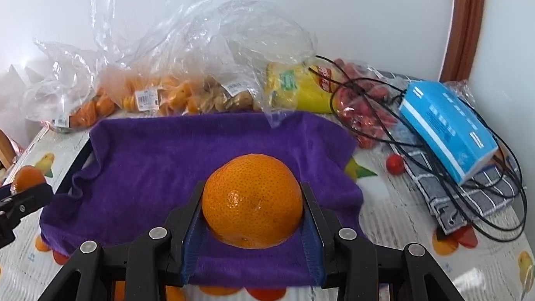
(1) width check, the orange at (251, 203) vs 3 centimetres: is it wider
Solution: Yes
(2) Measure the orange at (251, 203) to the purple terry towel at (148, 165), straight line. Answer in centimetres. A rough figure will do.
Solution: Looks like 26 centimetres.
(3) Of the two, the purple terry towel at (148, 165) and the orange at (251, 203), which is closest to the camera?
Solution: the orange
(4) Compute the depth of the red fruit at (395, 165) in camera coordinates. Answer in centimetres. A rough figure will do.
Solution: 26 centimetres from the camera.
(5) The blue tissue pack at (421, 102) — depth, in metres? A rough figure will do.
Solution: 0.28 metres or so.
